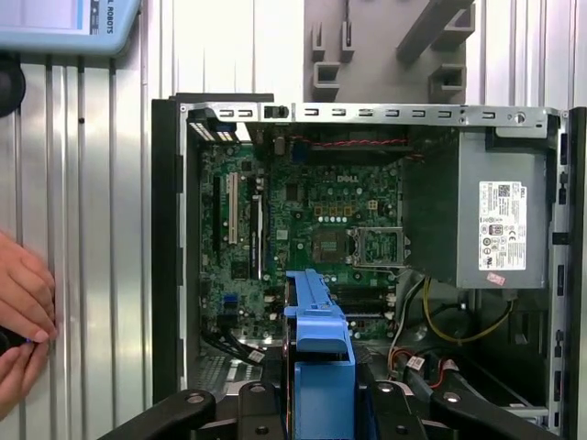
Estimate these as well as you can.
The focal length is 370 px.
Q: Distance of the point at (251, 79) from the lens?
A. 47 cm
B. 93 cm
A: A
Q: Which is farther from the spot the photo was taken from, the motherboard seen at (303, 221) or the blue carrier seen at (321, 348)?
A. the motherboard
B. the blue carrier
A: A
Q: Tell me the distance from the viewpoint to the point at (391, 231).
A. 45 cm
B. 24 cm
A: A
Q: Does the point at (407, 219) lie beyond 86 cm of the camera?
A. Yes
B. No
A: B
